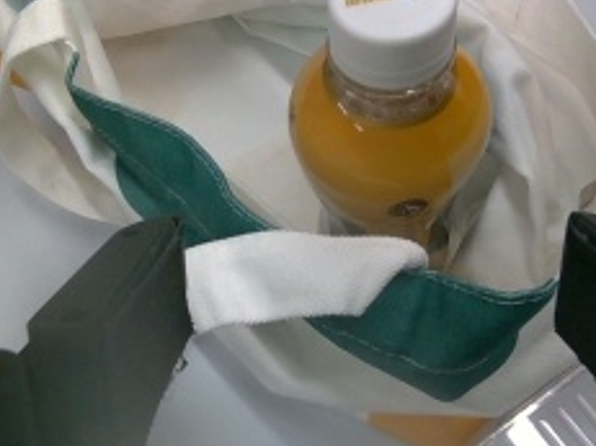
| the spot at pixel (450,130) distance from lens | 0.144 m |
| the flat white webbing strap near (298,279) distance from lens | 0.140 m |
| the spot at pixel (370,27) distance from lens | 0.120 m |
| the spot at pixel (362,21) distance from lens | 0.120 m |
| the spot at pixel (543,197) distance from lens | 0.190 m |
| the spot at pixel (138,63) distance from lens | 0.330 m |
